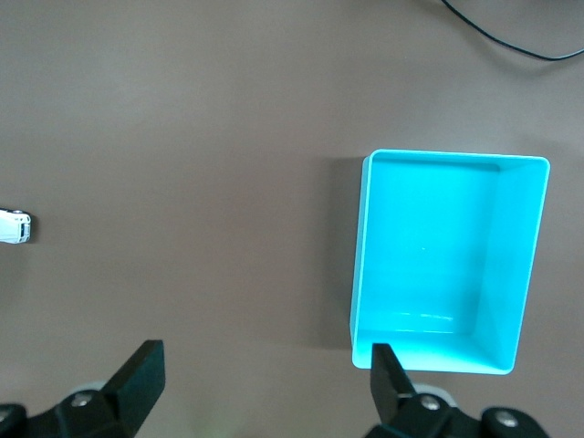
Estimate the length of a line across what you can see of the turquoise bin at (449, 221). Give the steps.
Actual size: about 25.0 cm
Edges: (356, 255), (531, 269)
Apparent size = sqrt((531 - 356)^2 + (269 - 255)^2) = 176 px
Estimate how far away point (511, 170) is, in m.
0.549
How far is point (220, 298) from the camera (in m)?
0.618
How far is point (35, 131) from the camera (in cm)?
57.1
